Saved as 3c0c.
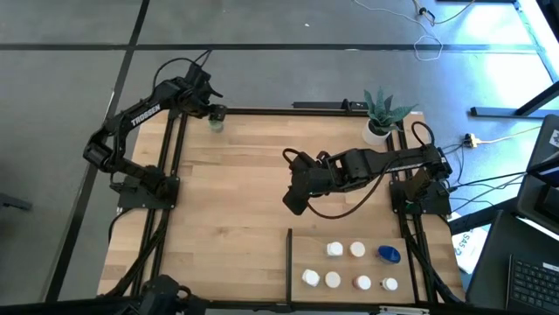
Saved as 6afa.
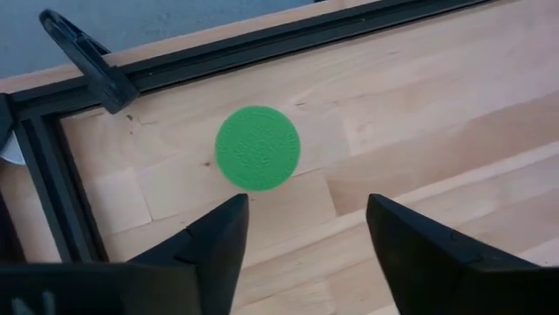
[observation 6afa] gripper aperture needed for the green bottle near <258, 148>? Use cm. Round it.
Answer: The real width of the green bottle near <258, 148> is roughly 4 cm.
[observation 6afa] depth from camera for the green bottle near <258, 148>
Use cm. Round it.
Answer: The green bottle near <258, 148> has a depth from the camera of 15 cm.
